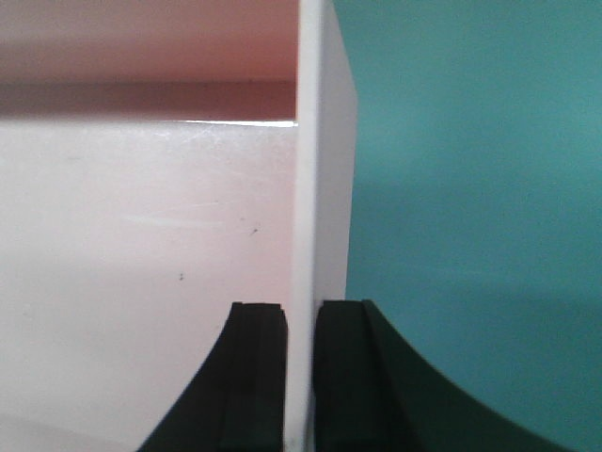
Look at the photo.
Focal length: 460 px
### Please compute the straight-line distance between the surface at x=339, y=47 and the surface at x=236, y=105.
8.6 centimeters or so.

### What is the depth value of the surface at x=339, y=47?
12.6 centimeters.

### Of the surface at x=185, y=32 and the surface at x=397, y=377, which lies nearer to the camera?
I'd say the surface at x=397, y=377.

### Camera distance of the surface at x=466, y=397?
Close to 7.6 centimeters.

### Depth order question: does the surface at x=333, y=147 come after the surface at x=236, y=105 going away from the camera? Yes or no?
No

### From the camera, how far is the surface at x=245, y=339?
That's 9.3 centimeters.

